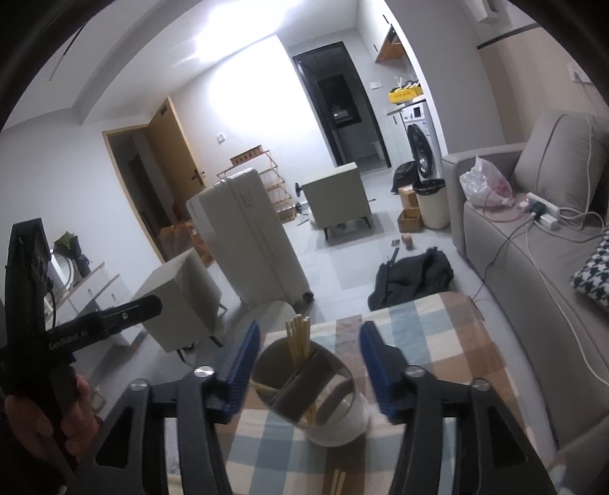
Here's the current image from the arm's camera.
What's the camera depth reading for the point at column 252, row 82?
Roughly 6.7 feet from the viewpoint.
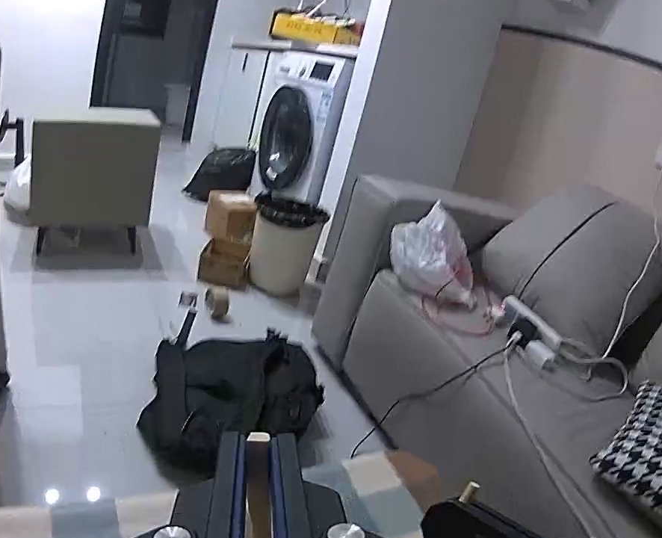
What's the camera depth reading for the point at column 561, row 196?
Roughly 3.7 feet from the viewpoint.
